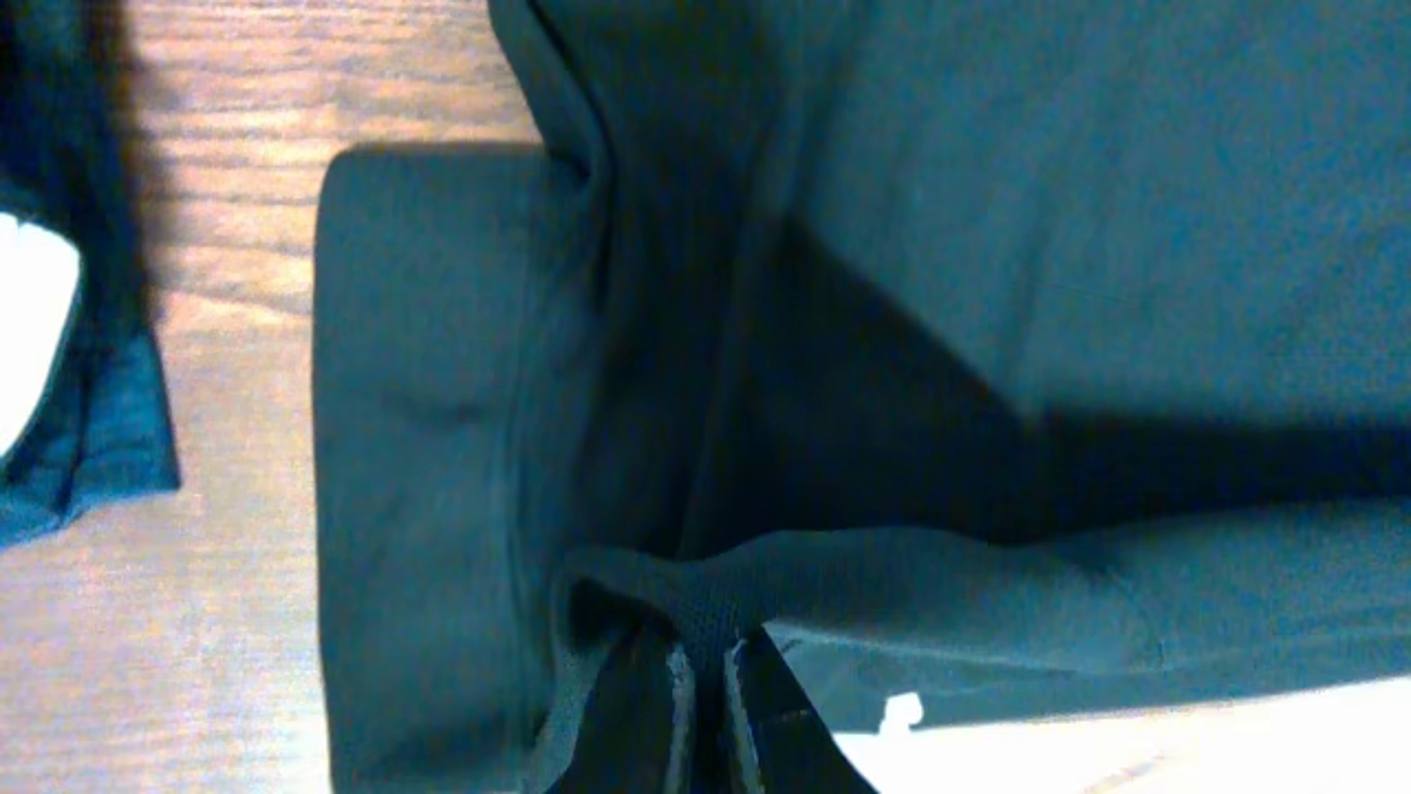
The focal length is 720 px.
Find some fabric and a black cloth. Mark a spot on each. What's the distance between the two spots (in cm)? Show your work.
Fabric: at (91, 455), depth ≈ 21.2 cm
Black cloth: at (889, 362), depth ≈ 24.2 cm
Offset across the image ≈ 24.8 cm
Depth offset = 24.2 − 21.2 = 3.0 cm
Straight-line distance = √(offset across the image² + depth offset²) = √(24.8² + 3.0²) = 25.0 cm
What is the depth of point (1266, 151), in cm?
25.0
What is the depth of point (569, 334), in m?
0.231
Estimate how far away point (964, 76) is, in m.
0.243
